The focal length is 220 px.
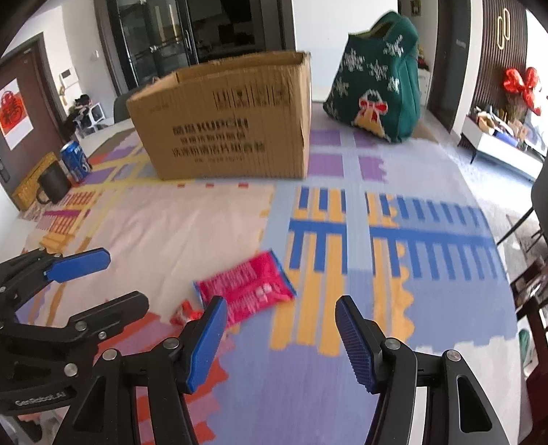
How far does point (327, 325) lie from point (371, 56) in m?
0.387

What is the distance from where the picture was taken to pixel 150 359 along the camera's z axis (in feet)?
0.197

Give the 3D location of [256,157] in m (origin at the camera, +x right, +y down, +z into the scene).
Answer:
(-0.022, -0.082, 0.272)

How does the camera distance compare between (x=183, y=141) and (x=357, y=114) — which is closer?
(x=183, y=141)

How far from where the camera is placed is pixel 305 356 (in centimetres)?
15.2

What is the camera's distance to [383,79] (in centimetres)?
27.4

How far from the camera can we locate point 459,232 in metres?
0.207

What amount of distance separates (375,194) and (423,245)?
0.295ft

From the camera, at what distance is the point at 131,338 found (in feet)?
0.555

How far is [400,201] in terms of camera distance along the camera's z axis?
0.821 feet

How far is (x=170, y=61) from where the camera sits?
1290 mm

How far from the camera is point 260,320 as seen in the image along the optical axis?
0.176 metres

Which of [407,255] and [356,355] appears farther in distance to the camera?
[407,255]

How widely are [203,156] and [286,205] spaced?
0.428ft

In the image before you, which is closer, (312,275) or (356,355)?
(356,355)

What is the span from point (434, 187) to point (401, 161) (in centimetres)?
7.0

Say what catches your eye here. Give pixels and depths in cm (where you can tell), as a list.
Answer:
- open cardboard box (227, 123): 23.8 cm
- blue soda can (75, 165)
- pink snack packet (248, 284): 18.3 cm
- small red candy wrapper (186, 311): 17.0 cm
- black mug (53, 187)
- green knitted bag (378, 76): 27.6 cm

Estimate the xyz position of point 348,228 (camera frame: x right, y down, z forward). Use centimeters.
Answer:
(7.9, 0.6, 23.1)
